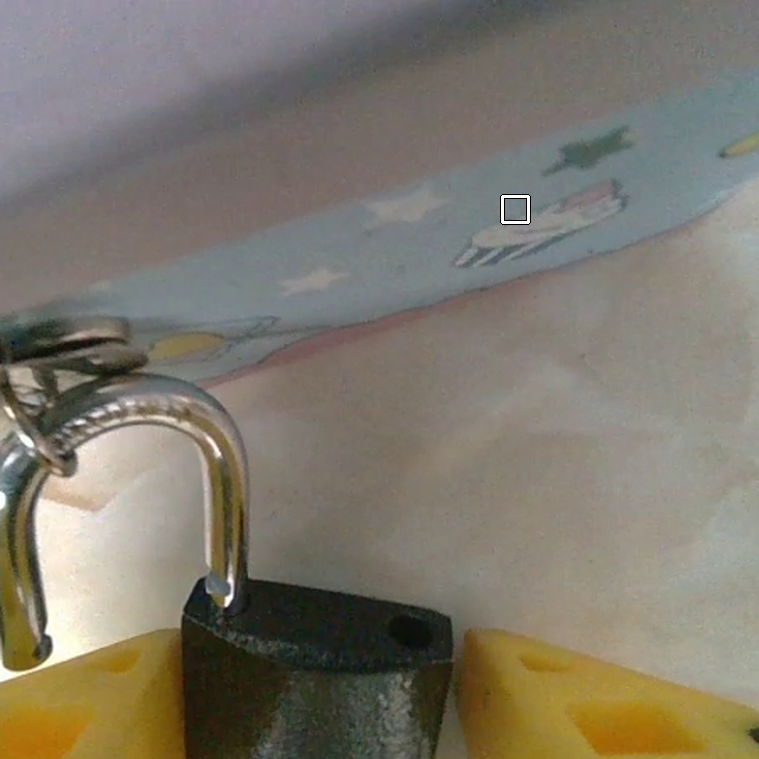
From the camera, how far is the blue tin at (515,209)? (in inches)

around 2in

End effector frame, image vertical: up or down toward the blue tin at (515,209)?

up

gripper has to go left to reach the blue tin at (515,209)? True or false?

false

